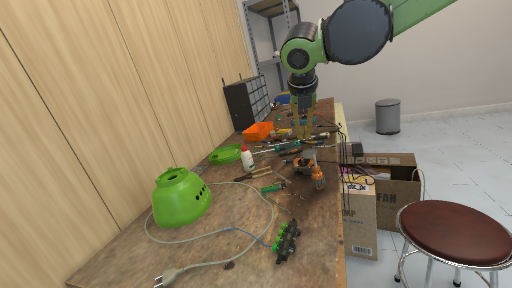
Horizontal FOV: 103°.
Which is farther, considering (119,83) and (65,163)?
(119,83)

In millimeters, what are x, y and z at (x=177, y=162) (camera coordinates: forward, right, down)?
(893, -341, 80)

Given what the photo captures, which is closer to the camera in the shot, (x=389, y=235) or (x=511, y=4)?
(x=389, y=235)

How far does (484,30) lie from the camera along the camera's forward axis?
2.031 meters

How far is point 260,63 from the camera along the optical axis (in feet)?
6.328

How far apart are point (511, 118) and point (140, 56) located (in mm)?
3263

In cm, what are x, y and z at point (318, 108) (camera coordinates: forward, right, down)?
(143.9, 43.7, -24.8)

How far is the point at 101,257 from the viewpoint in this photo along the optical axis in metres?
0.551

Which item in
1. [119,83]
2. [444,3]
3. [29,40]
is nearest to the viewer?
[444,3]

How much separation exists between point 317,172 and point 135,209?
1.995ft

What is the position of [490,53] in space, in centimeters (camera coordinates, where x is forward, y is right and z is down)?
(208.4, 237.3, -91.6)

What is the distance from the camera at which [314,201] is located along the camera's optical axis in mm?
558

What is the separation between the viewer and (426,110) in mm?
2451

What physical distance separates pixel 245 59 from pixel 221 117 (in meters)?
0.705

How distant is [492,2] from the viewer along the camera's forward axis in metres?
1.940

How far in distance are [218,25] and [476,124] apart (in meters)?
2.690

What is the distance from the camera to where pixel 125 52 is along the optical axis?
715 mm

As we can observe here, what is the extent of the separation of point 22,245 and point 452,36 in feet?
10.866

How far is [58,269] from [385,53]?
300.9 cm

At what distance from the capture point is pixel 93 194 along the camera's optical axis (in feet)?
1.915

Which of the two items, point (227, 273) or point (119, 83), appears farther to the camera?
point (119, 83)

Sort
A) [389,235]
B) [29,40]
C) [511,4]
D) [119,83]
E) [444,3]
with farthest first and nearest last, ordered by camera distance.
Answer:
[511,4] > [389,235] > [119,83] > [29,40] > [444,3]

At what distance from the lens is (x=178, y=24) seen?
0.981 meters
